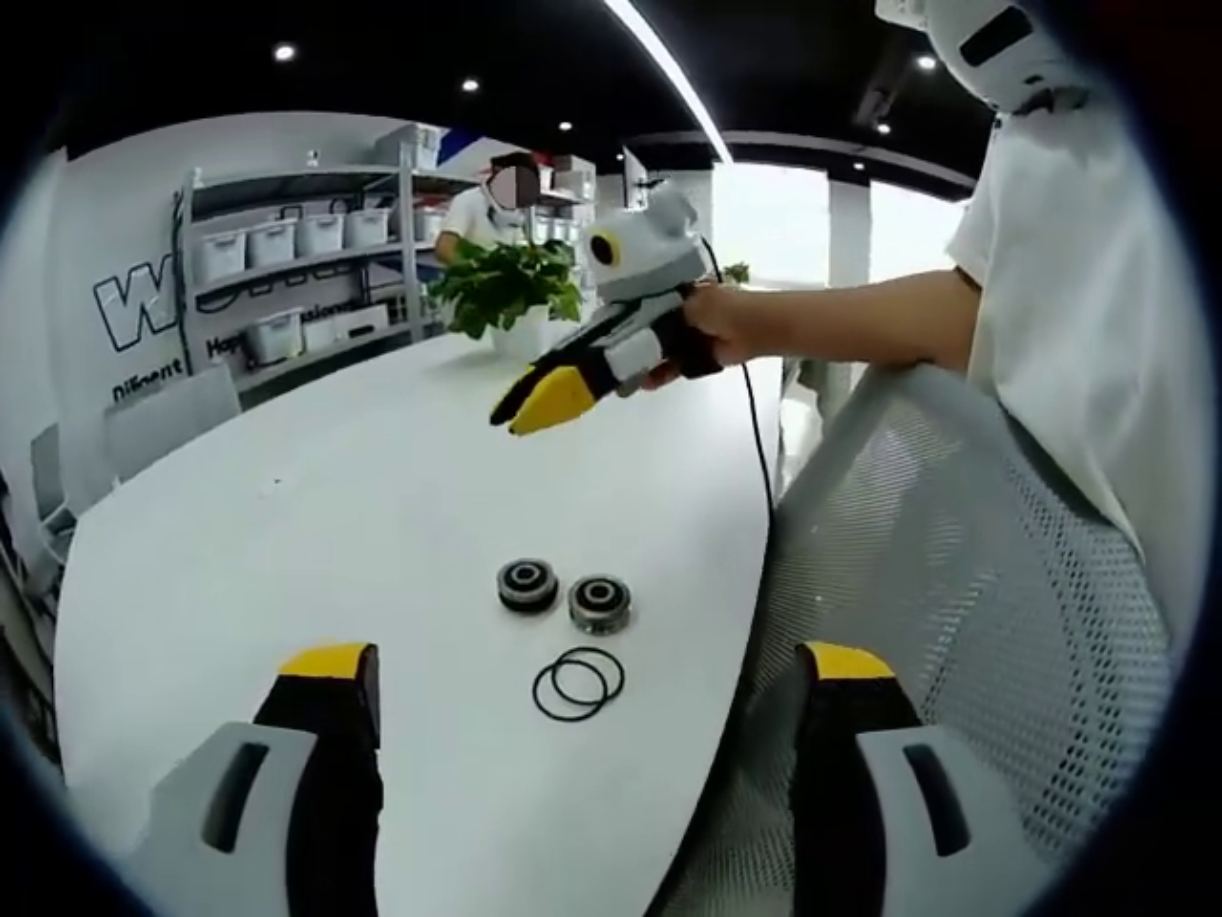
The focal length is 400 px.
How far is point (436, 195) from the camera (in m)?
2.690
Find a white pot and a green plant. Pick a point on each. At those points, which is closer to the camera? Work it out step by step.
White pot: at (524, 342), depth ≈ 91.7 cm
Green plant: at (489, 285), depth ≈ 81.2 cm
Comparison: 81.2 < 91.7
Answer: green plant
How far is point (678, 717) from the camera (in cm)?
19.5
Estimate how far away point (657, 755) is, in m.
0.174
